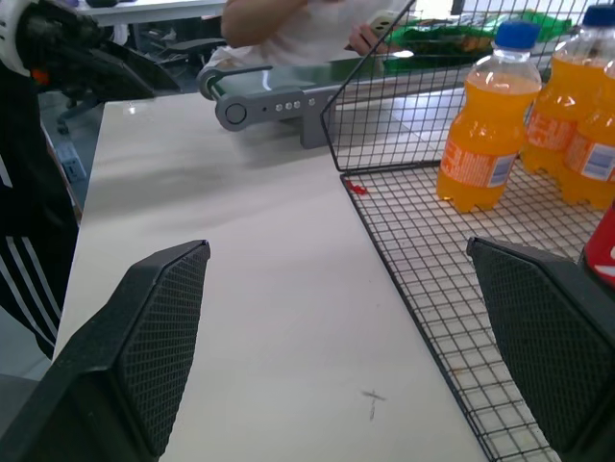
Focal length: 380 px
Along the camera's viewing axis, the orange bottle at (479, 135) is 0.312 m out.
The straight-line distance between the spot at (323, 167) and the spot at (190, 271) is 0.354 m.
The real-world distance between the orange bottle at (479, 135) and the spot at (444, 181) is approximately 0.058 m.
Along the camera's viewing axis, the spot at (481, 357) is 0.243 m out.
